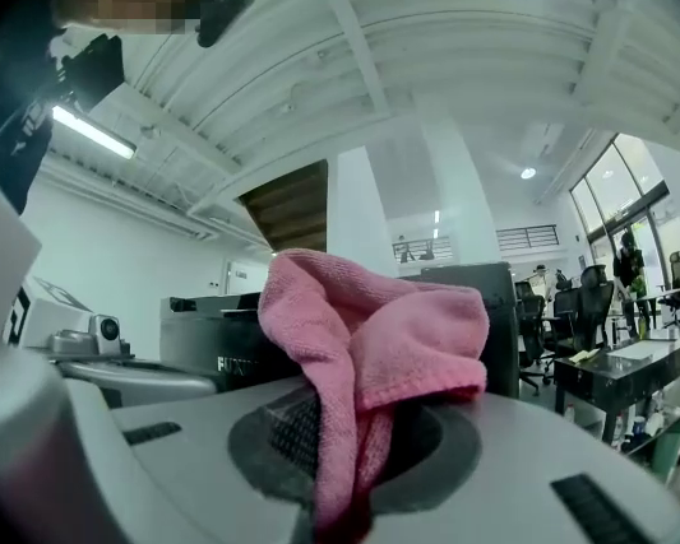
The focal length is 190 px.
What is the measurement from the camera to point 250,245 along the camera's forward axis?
3.997 m

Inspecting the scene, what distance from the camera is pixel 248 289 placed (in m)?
3.960

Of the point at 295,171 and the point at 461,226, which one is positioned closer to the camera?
the point at 461,226

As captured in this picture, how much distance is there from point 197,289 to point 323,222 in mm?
2478

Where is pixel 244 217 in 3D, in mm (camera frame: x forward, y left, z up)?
(2754, 1458, 830)

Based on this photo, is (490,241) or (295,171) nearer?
(490,241)

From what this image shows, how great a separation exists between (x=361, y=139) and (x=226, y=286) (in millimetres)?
3421

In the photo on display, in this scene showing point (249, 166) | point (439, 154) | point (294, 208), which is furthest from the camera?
point (294, 208)

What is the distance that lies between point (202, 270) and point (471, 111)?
418.0 cm

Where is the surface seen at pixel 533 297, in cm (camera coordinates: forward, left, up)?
(127.5, -176.6, -23.1)

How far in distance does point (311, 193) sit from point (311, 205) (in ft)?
0.560

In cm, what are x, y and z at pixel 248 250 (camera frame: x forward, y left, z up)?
(402.6, 200.0, 47.2)

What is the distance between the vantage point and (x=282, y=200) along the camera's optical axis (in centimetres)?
242.6

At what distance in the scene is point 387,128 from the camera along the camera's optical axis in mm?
1364

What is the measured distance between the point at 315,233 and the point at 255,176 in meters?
1.115

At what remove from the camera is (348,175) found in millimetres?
1890

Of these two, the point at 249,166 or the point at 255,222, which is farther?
the point at 255,222

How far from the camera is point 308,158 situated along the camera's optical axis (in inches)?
67.98

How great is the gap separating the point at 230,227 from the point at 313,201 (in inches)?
60.82

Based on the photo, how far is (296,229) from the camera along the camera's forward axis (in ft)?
8.678

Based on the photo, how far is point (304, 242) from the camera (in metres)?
2.818

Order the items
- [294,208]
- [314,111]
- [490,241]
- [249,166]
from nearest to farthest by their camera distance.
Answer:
[490,241] → [314,111] → [249,166] → [294,208]

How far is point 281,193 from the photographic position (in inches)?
89.63
